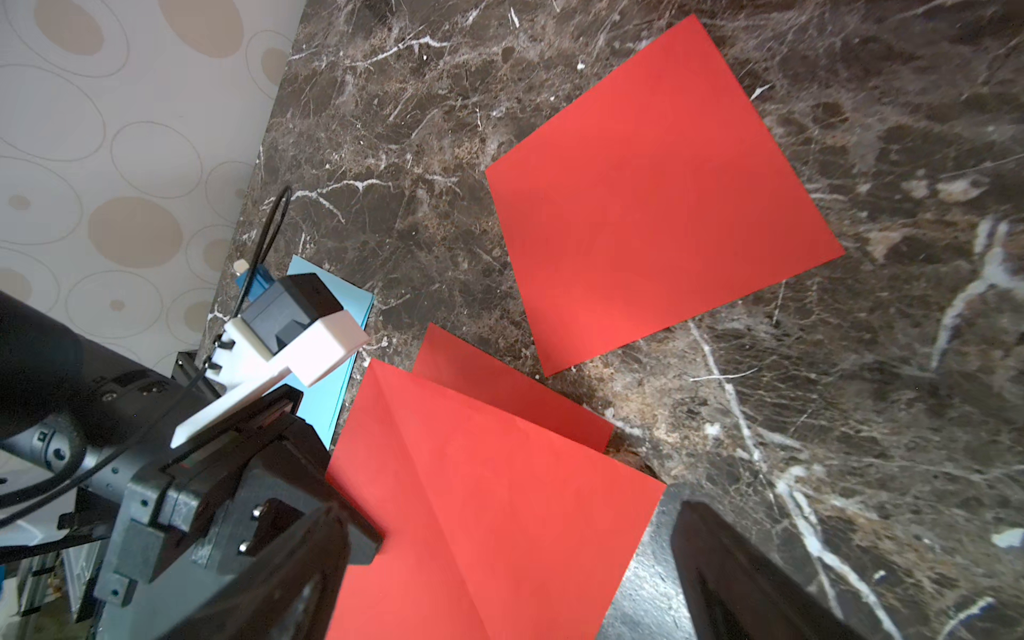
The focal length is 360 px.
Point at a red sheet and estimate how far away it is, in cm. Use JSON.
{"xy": [659, 214], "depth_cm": 24.8}
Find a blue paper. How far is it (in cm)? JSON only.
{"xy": [321, 398], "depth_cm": 40.9}
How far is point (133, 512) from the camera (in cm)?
14.4
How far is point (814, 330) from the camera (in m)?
0.20
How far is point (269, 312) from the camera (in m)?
0.17
